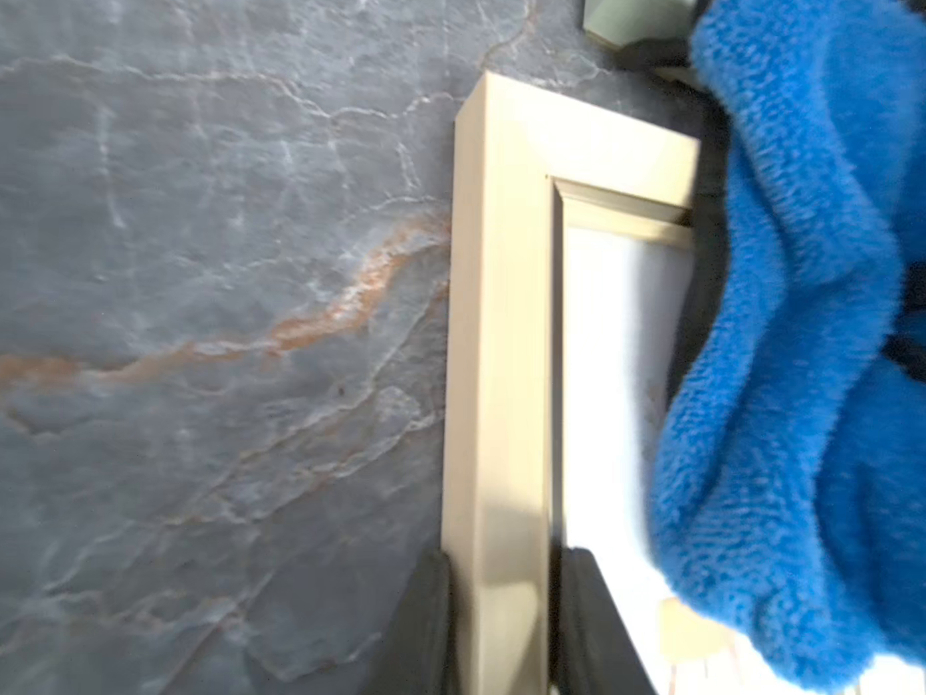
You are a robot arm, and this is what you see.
the blue plush cloth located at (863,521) horizontal side vs hand: right
